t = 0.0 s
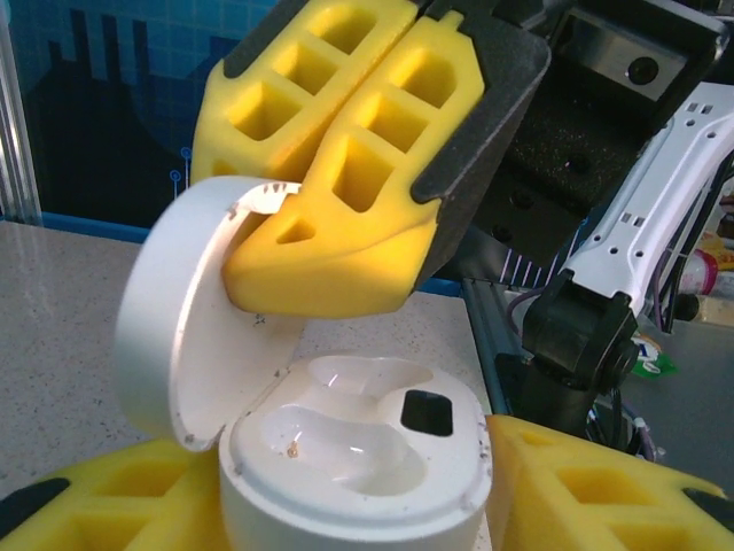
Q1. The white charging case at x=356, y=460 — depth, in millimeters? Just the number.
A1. 60

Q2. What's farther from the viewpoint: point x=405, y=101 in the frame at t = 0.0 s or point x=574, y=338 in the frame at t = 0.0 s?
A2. point x=574, y=338 in the frame at t = 0.0 s

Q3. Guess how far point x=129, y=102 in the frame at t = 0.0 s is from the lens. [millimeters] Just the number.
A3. 653

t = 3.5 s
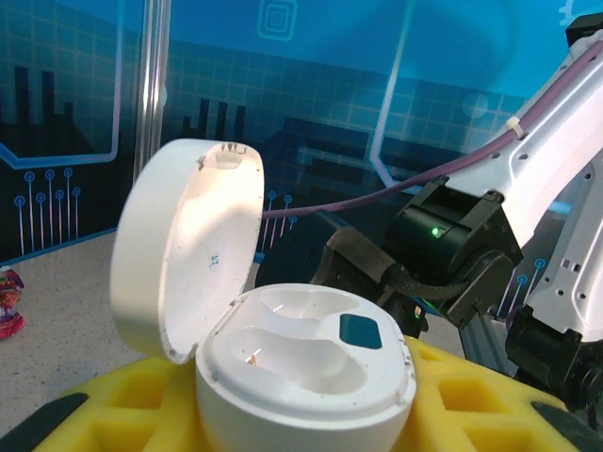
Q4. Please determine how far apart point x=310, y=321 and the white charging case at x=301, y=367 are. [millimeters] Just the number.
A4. 12

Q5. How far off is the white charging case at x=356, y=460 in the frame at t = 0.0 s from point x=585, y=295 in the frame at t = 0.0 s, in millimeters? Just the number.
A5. 356

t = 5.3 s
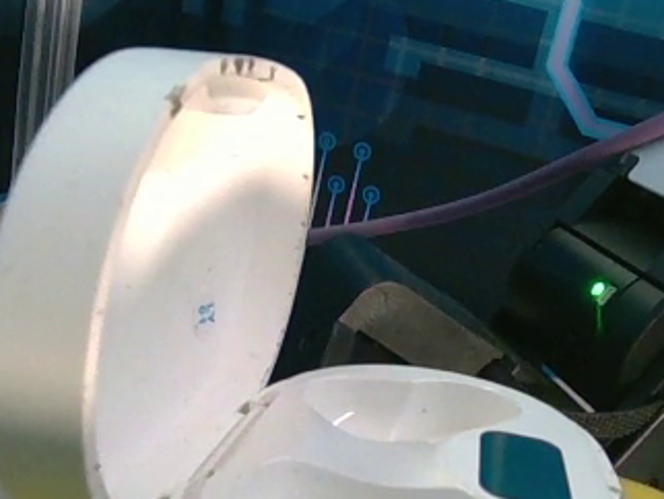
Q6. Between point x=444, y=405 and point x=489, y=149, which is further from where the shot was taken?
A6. point x=489, y=149

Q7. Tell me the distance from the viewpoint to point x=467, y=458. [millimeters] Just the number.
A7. 71

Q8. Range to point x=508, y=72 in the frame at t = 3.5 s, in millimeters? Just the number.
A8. 630

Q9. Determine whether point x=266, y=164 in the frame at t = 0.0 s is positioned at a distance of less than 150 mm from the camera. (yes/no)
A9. Yes

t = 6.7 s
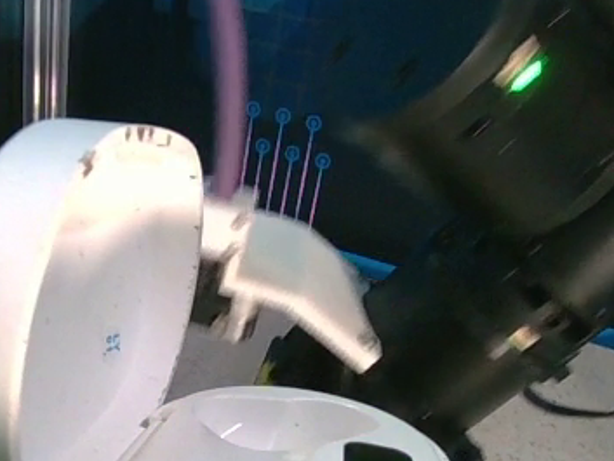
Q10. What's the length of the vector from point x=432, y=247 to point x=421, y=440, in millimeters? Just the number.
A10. 139

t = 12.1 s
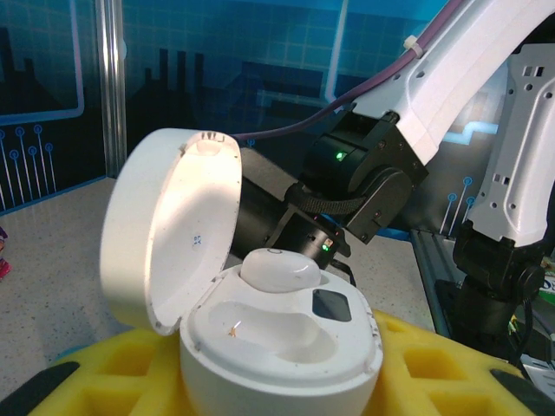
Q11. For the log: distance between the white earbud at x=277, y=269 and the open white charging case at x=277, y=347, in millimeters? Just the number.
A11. 20

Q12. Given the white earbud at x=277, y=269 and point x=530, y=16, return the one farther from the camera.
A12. point x=530, y=16

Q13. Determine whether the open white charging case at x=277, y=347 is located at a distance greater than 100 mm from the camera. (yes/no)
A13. No

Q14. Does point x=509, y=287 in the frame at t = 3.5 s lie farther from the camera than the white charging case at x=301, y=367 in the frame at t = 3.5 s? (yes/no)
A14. Yes

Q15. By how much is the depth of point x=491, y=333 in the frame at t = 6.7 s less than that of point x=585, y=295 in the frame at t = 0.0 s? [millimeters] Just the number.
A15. 168

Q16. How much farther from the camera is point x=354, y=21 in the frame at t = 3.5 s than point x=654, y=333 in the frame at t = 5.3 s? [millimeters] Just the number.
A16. 457

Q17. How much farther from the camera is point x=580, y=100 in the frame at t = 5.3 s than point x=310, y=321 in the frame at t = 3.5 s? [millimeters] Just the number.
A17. 623

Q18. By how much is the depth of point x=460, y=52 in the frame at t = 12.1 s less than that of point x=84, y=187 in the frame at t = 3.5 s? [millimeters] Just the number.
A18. 484

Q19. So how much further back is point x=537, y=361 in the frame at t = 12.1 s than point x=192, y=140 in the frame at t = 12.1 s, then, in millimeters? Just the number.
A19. 340

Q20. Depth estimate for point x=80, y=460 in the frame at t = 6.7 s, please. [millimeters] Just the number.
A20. 69

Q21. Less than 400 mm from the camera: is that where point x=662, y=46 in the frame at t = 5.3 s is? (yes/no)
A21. No

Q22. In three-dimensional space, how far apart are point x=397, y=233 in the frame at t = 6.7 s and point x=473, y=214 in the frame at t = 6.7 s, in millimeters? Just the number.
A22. 606

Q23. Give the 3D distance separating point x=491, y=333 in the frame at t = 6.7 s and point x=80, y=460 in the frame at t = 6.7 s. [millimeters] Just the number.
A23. 150

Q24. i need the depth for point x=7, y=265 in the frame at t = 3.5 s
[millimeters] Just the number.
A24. 589

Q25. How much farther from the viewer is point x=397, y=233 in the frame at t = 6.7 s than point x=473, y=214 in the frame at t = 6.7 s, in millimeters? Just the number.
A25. 603

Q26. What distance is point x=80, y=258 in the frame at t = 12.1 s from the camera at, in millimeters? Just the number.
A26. 483

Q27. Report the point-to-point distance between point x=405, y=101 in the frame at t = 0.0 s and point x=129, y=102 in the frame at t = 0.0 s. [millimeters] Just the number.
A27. 712

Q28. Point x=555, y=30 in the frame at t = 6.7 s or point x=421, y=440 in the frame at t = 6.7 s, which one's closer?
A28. point x=421, y=440 in the frame at t = 6.7 s

